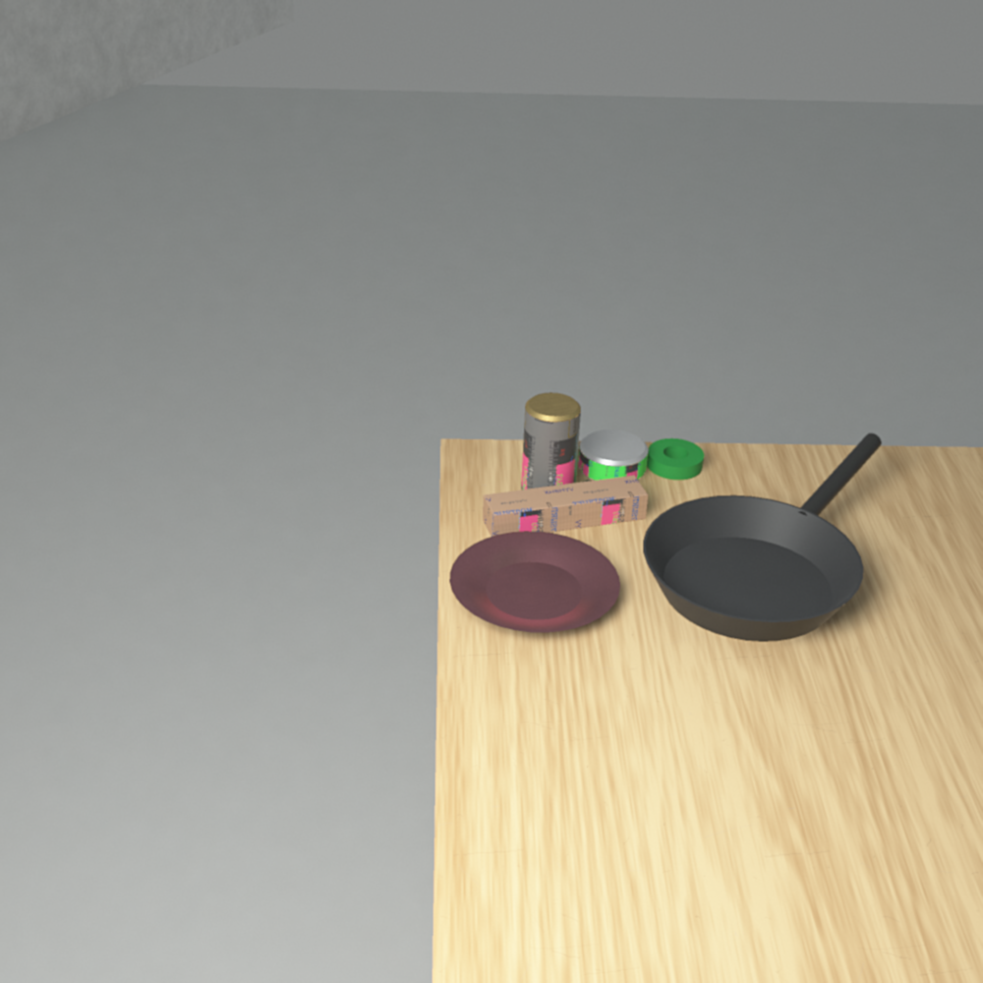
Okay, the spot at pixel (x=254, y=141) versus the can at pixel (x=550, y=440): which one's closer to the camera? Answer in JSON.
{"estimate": "can at pixel (x=550, y=440)"}
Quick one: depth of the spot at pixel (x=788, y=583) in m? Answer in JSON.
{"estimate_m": 1.58}
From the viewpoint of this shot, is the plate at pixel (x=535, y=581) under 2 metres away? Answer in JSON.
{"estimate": true}
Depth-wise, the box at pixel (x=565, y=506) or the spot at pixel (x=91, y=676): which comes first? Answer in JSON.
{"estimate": "box at pixel (x=565, y=506)"}
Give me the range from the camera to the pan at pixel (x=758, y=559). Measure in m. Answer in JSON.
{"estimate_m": 1.62}
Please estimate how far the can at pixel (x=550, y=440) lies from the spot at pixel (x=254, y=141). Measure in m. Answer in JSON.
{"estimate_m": 3.93}
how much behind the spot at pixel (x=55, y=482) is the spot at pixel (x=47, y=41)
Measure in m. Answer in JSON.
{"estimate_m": 1.99}
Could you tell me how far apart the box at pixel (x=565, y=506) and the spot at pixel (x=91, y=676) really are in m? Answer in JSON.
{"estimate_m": 1.40}
